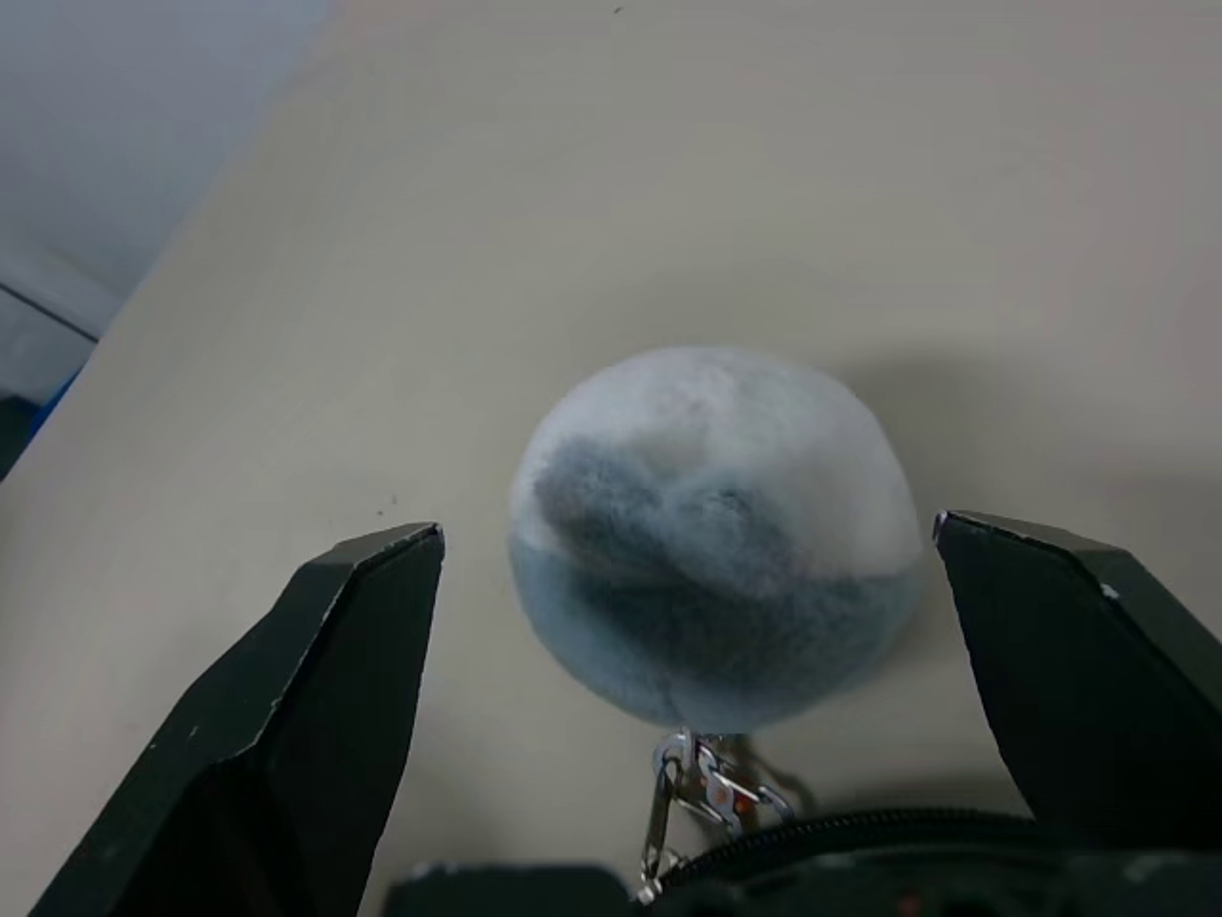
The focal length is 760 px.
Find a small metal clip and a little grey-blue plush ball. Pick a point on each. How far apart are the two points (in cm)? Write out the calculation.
Small metal clip: at (694, 788), depth ≈ 14.4 cm
Little grey-blue plush ball: at (709, 535), depth ≈ 10.2 cm
Gap in the image plane ≈ 5.3 cm
Depth gap = 14.4 - 10.2 = 4.2 cm
Distance = sqrt(gap in the image plane^2 + depth gap^2) = sqrt(5.3^2 + 4.2^2) = 6.8 cm
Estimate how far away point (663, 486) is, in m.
0.106
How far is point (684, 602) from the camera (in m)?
0.106
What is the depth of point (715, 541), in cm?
10.2
